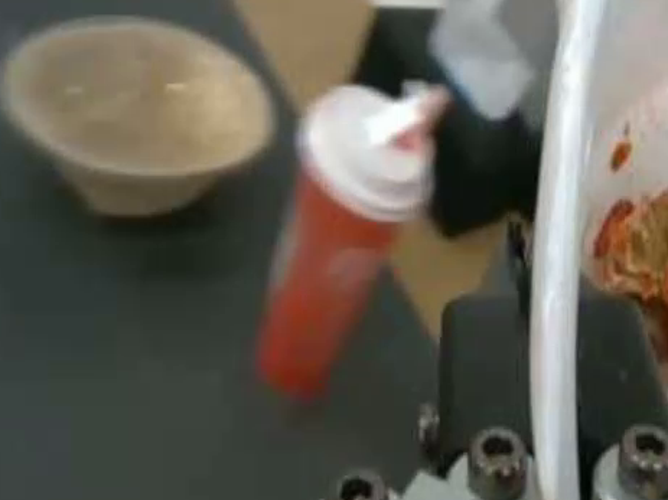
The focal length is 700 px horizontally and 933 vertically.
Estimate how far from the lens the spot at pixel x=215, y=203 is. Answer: 67.0 cm
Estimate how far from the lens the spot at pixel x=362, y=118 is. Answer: 48.3 cm
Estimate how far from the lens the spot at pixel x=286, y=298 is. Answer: 52.0 cm
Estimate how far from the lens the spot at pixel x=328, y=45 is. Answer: 87.4 cm
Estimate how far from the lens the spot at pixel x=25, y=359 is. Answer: 52.9 cm
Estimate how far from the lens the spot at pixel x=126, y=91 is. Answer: 66.1 cm
